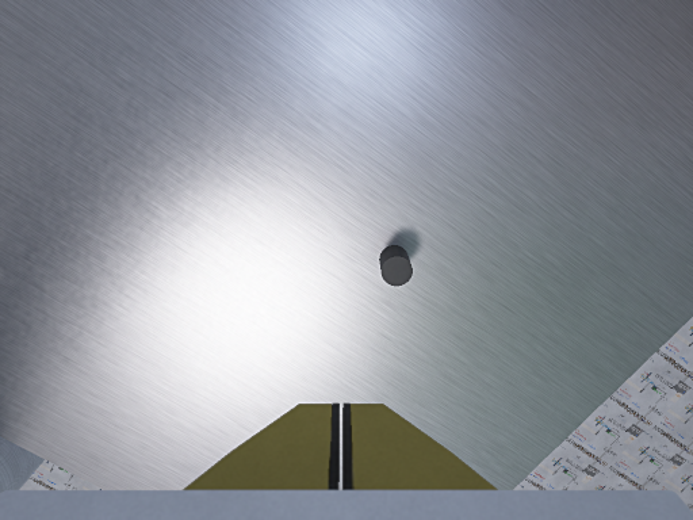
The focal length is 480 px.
distance the cap at pixel 395,266 and the spot at 195,68
In cm, please. A rough figure will do. Digits only.
18
Tell me how far into the scene the cap at pixel 395,266 sits, measured from the camera. In cm, please. A rough figure will do. Digits only.
32
Give me the range from the camera to the spot at 37,68. In cm, please. A rough figure will do. Digits only.
31
How far is the spot at 2,102 from where the picture was taken in cm? A rough figure will do. Digits only.
32
How far does the camera sit from the spot at 390,350 in cm? A rough figure will do. Digits only.
37
Report the depth value at the spot at 544,295. In cm, please. A rough figure will do. Digits only.
36
Tell me the distance from the camera to the spot at 592,270. In cm, please. A rough figure will do. Digits only.
35
